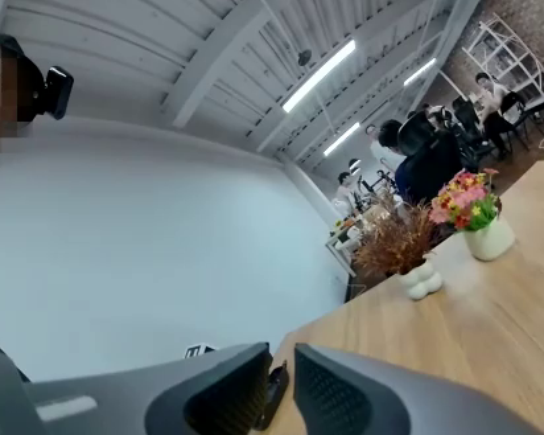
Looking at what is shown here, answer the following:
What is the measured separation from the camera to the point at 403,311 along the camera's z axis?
39.9 cm

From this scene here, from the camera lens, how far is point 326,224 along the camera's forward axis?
169.80 inches

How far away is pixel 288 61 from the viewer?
8.384ft

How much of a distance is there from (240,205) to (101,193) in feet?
4.273

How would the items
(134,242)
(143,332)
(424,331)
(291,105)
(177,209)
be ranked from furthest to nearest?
(291,105)
(177,209)
(134,242)
(143,332)
(424,331)

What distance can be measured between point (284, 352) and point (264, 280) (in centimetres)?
88.5

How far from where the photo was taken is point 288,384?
46.1 cm

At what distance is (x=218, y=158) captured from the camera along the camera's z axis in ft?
8.301

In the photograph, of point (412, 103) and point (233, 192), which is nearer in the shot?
point (233, 192)

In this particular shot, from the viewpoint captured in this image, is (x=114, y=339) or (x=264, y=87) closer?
(x=114, y=339)

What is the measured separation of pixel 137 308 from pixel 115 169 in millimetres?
976

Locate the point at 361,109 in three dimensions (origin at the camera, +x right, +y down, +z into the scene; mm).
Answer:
(2436, -3095, 5054)

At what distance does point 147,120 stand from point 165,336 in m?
1.788

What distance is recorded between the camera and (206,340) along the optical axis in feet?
2.858

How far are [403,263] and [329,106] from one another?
196.24 inches

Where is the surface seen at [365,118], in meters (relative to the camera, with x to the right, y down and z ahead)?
(2.561, -2.848, 5.101)

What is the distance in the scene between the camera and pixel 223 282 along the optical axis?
1234mm

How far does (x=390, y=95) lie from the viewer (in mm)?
4745

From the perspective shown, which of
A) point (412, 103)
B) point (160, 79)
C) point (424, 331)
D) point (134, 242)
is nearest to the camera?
point (424, 331)

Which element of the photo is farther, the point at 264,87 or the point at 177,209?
the point at 264,87

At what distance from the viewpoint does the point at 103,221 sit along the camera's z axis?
905 mm

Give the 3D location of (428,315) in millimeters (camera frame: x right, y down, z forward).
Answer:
(335, 199, 322)

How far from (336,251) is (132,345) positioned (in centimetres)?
305.3
